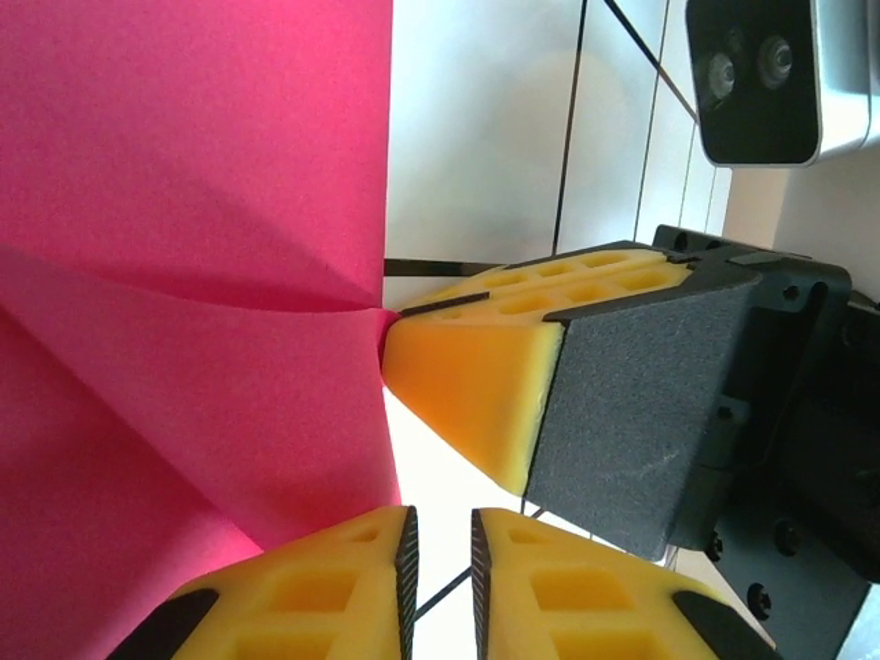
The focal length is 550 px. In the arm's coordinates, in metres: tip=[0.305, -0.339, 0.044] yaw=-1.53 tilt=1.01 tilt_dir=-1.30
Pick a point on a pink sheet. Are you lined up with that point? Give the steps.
Pink sheet: pixel (194, 151)
Going straight down, the gripper lands at: (326, 483)
Offset right in the image ≈ -0.017 m
Offset up in the image ≈ 0.063 m
Image right, in the arm's axes = (cos(yaw), sin(yaw)) = (cos(-1.53), sin(-1.53)) = (0.041, -0.999)
Image up, in the arm's axes = (-sin(yaw), cos(yaw)) = (0.999, 0.041)
Move = offset right × image right + offset up × image up = -0.017 × (0.041, -0.999) + 0.063 × (0.999, 0.041) = (0.062, 0.020) m
New position = tip + move = (0.305, -0.339) + (0.062, 0.020) = (0.367, -0.319) m
Length of the move = √(0.062² + 0.020²) = 0.065 m
Lined up (within 0.02 m)? 0.065 ≥ 0.02, so no
